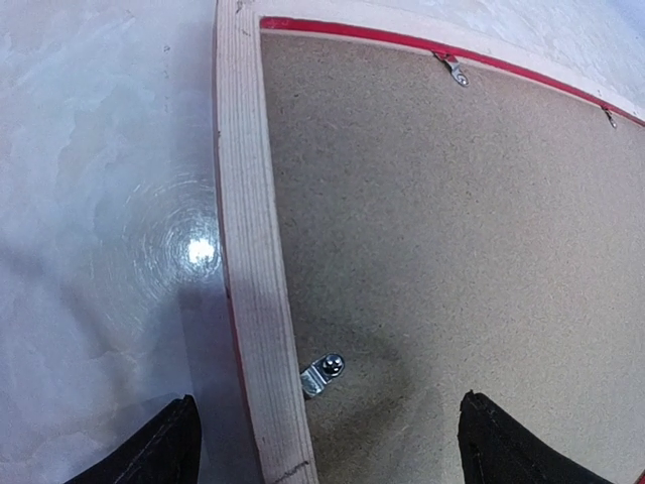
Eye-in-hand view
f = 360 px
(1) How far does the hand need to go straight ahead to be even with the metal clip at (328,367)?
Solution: ~0.5 in
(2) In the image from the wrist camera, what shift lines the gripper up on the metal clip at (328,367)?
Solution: 0.0 in right; 0.4 in up
